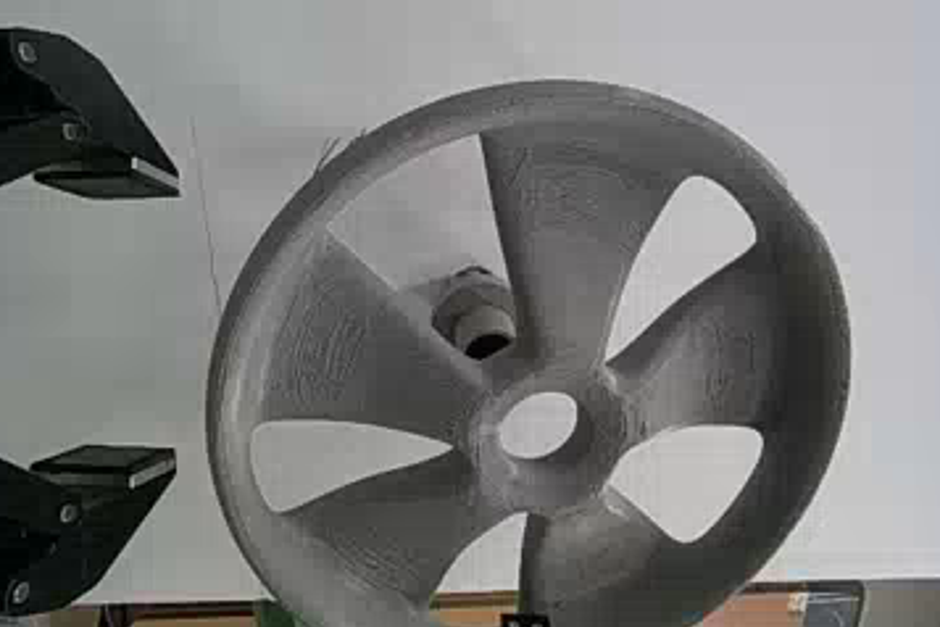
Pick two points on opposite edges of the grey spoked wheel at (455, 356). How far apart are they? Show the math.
Physical size ≈ 26.7 cm
Edges: (214, 356), (846, 356)
Apparent size = 846 − 214 = 632 px
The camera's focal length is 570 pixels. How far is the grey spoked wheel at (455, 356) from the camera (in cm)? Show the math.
Depth = focal length × physical size ÷ apparent size = 570 × 26.7 ÷ 632 = 24.1 cm
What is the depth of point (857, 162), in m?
0.41
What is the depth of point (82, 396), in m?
0.47
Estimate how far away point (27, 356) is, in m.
0.45
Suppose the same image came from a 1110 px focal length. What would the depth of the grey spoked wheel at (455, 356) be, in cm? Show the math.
Depth = focal length × physical size ÷ apparent size = 1110 × 26.7 ÷ 632 = 46.9 cm
